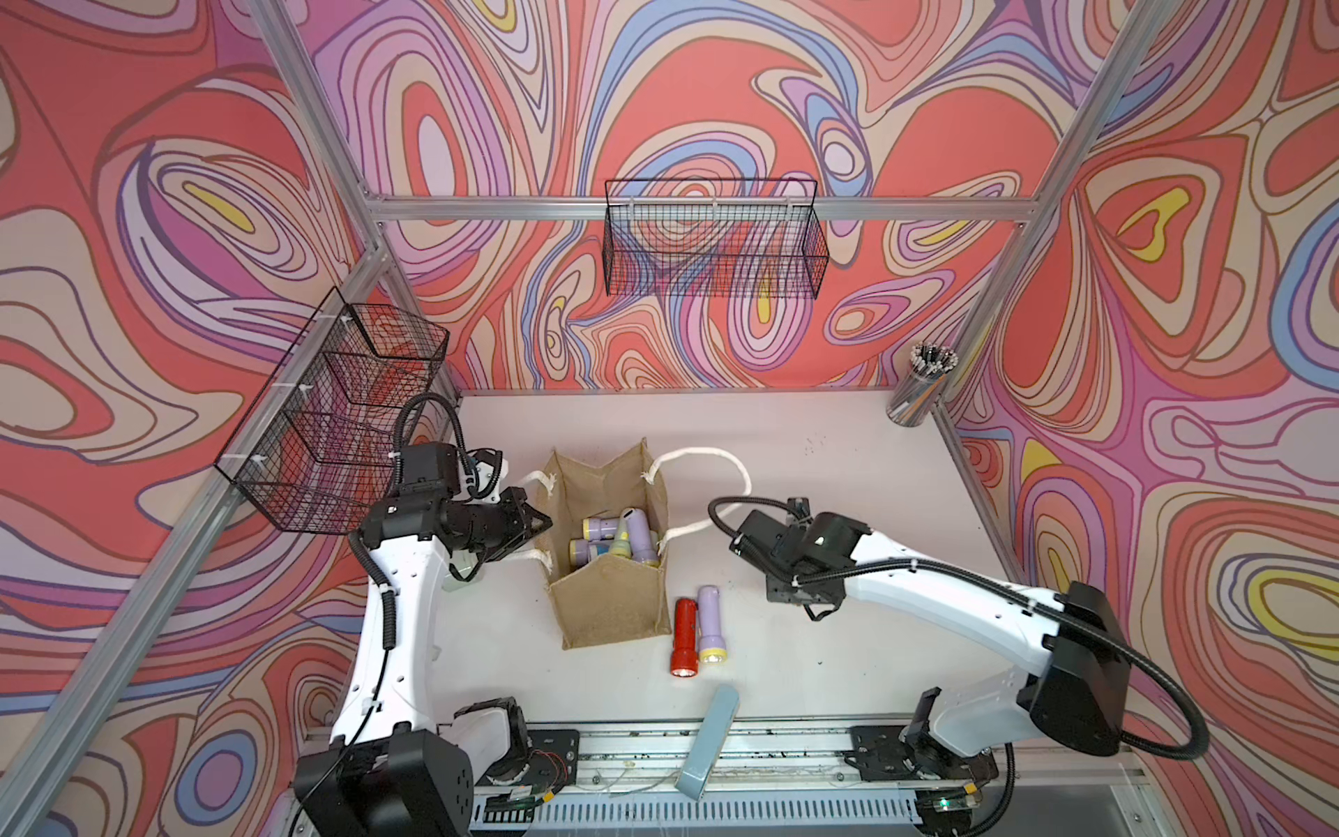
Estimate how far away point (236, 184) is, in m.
0.658
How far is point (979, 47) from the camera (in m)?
0.750
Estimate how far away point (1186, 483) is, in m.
0.665
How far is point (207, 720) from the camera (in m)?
0.611
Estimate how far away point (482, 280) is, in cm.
103.5
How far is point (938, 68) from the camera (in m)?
0.776
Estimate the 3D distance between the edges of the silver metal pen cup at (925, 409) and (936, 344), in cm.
13.8
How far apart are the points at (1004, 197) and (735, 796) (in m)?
1.079
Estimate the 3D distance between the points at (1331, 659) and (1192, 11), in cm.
78.9
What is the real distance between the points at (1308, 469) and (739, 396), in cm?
89.0
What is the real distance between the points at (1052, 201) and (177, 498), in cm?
135.2
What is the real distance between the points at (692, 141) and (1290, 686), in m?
1.035
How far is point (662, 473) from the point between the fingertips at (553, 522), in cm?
18.0
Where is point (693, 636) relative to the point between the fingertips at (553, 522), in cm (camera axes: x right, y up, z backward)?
21.1, -20.2, -8.8
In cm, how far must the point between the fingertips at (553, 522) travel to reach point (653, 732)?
35.9
